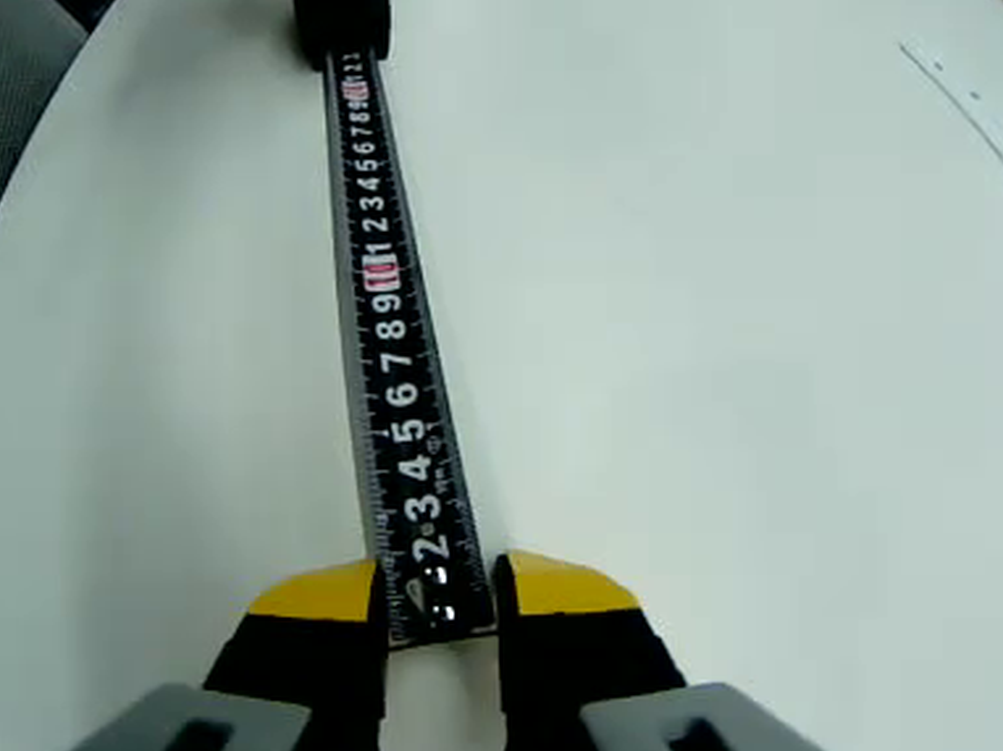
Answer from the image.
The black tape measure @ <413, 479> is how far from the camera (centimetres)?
12.8 cm
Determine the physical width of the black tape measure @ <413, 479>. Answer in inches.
0.9 in
